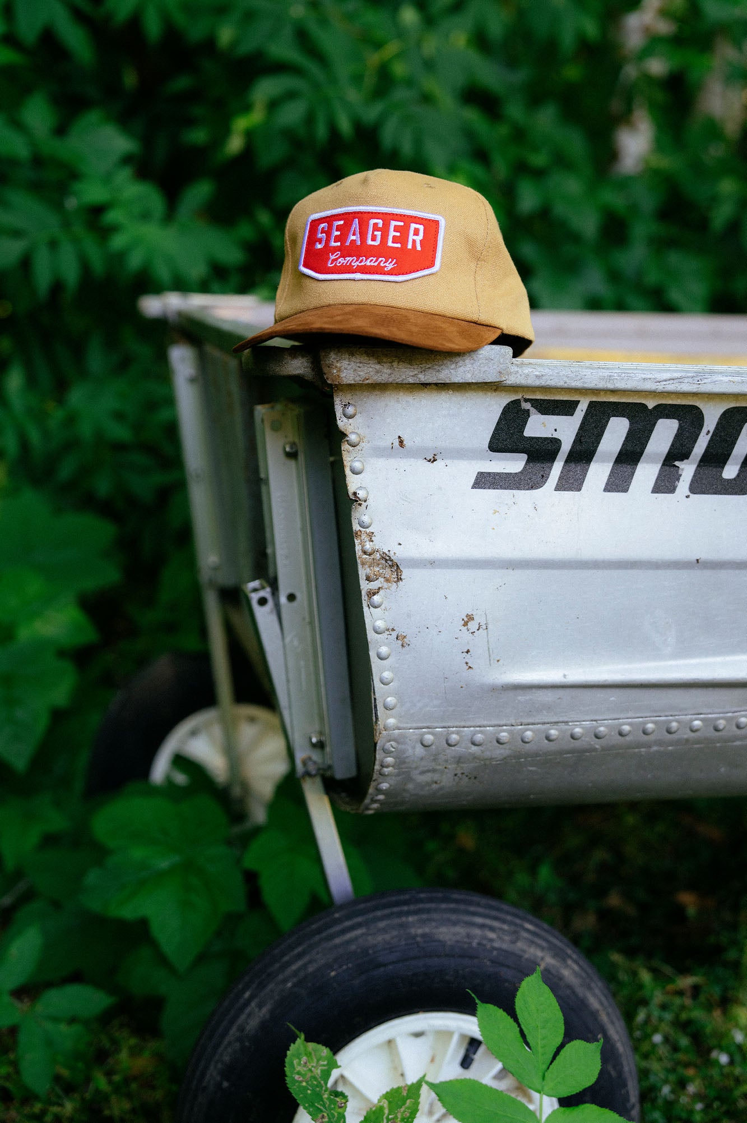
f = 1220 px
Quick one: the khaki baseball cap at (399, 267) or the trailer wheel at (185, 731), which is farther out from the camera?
trailer wheel
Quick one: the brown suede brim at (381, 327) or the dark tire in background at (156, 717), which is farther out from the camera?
dark tire in background
